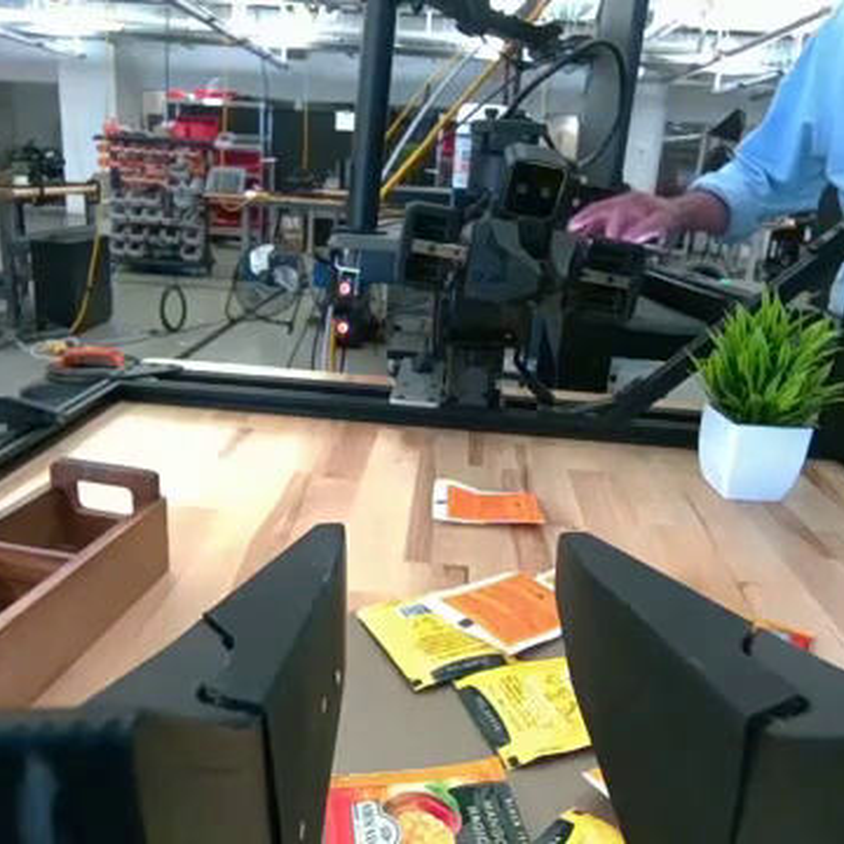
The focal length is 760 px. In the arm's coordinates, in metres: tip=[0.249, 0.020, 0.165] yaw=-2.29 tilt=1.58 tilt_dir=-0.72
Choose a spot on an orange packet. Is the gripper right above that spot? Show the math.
Orange packet: pixel (467, 505)
Spot straight below the gripper: below the picture
Gap right in the picture ~ 0.052 m
Gap up in the picture ~ 0.404 m
Picture right, in the arm's axes = (cos(yaw), sin(yaw)) = (cos(-2.29), sin(-2.29)) = (-0.659, -0.752)
Picture up, in the arm's axes = (-sin(yaw), cos(yaw)) = (0.752, -0.659)
Move = gap right * picture right + gap up * picture up = 0.052 * (-0.659, -0.752) + 0.404 * (0.752, -0.659) = (0.270, -0.305) m
Target = tip + move = (0.249, 0.020) + (0.270, -0.305) = (0.519, -0.285) m
Length of the move = sqrt(0.270**2 + (-0.305)**2) = 0.407 m
Lined up (within 0.02 m)? 0.407 >= 0.02, so no
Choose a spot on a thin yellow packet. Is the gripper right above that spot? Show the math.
Thin yellow packet: pixel (519, 702)
Spot straight below the gripper: below the picture
Gap right in the picture ~ 0.055 m
Gap up in the picture ~ 0.184 m
Picture right, in the arm's axes = (cos(yaw), sin(yaw)) = (cos(-2.29), sin(-2.29)) = (-0.659, -0.752)
Picture up, in the arm's axes = (-sin(yaw), cos(yaw)) = (0.752, -0.659)
Move = gap right * picture right + gap up * picture up = 0.055 * (-0.659, -0.752) + 0.184 * (0.752, -0.659) = (0.102, -0.163) m
Target = tip + move = (0.249, 0.020) + (0.102, -0.163) = (0.351, -0.143) m
Length of the move = sqrt(0.102**2 + (-0.163)**2) = 0.192 m
Lined up (within 0.02 m)? 0.192 >= 0.02, so no
